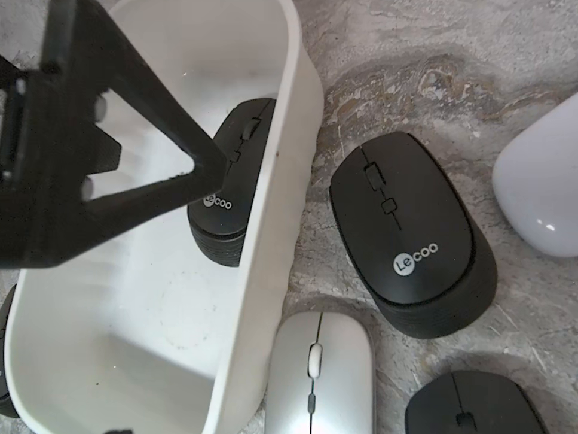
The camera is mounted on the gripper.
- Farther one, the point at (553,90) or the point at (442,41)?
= point at (442,41)
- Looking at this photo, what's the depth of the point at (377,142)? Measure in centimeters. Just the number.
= 21.3
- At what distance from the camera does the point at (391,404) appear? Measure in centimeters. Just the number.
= 20.0
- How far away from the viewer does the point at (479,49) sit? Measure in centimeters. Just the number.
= 21.5
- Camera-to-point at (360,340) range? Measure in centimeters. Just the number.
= 19.7
